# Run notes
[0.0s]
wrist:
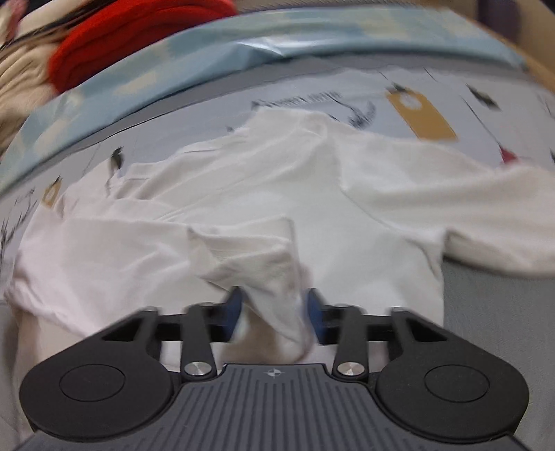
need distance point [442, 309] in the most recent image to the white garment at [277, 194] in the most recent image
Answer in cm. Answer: Approximately 17.1 cm.
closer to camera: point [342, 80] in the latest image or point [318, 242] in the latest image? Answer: Should be point [318, 242] in the latest image.
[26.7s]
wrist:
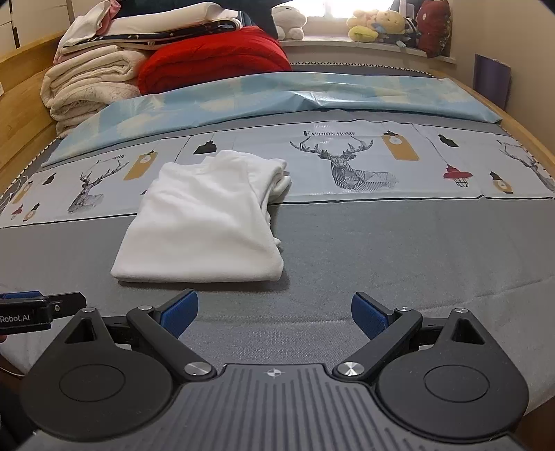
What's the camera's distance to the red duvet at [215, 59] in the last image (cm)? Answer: Maybe 73.1 cm.
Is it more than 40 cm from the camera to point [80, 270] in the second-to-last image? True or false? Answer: False
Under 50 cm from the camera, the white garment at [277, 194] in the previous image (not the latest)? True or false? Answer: True
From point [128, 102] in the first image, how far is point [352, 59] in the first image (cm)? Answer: roughly 45.1 cm
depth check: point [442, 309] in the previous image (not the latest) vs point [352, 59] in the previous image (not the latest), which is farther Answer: Point [352, 59] in the previous image (not the latest) is the more distant one.
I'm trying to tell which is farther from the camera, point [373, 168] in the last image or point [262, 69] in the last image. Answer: It would be point [262, 69] in the last image.
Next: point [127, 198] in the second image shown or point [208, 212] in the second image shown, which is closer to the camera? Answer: Point [208, 212] in the second image shown is the nearer one.
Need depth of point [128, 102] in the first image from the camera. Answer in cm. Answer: Somewhere near 42.7 cm.
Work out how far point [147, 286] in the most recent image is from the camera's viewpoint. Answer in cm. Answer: The camera is 32.5 cm from point [147, 286] in the most recent image.
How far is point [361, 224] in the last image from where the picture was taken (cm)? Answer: Maybe 37.0 cm.
